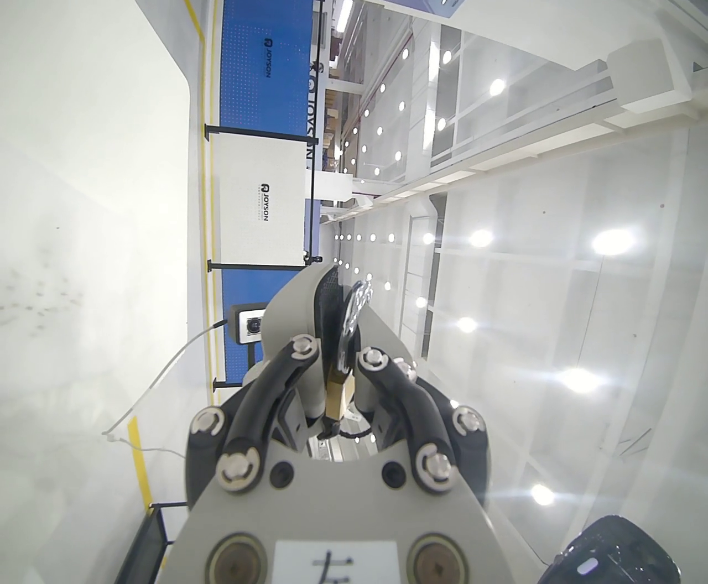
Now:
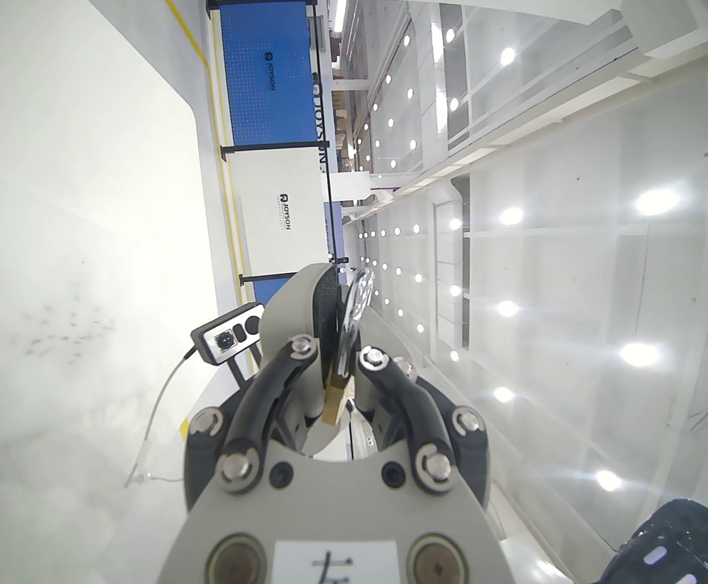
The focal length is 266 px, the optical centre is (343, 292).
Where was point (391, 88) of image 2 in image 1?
[384, 97]
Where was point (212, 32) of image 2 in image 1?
[213, 8]
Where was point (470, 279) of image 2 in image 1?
[436, 293]
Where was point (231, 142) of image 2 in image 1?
[217, 122]
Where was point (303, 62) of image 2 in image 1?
[301, 55]
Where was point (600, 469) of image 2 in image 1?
[536, 483]
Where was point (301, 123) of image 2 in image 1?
[292, 115]
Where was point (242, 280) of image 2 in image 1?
[210, 266]
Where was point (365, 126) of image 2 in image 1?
[354, 130]
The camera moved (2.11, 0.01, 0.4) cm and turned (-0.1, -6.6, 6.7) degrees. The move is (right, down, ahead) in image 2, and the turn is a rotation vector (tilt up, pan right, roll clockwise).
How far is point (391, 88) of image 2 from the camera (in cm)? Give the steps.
Same point in image 1: (384, 97)
Lens distortion: too large to triangulate
Depth ~ 798.7 cm
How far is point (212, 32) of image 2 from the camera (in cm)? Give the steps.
Same point in image 1: (213, 8)
Lens distortion: too large to triangulate
Depth ~ 257.3 cm
